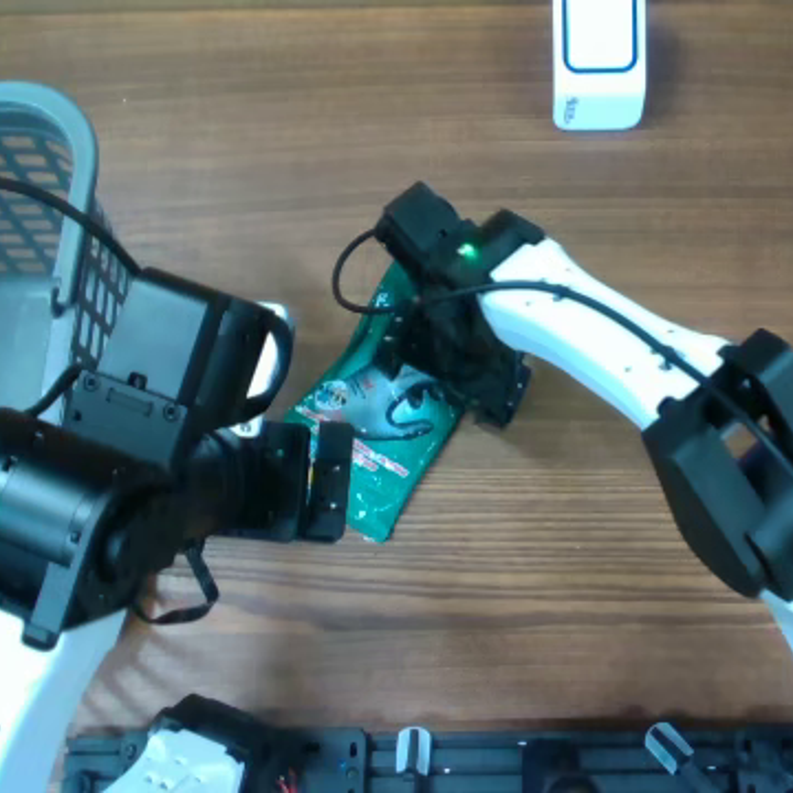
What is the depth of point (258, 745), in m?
0.685
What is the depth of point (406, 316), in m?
0.865
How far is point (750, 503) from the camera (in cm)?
52.9
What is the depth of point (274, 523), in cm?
54.1
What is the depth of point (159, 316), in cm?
41.7
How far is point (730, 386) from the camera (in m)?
0.549
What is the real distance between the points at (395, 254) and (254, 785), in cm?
39.5
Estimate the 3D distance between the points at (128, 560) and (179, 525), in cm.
3.7
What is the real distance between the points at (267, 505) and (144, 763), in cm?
21.8
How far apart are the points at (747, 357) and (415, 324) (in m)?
0.373
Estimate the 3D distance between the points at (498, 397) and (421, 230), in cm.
16.6
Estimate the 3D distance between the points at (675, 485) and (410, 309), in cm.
39.5
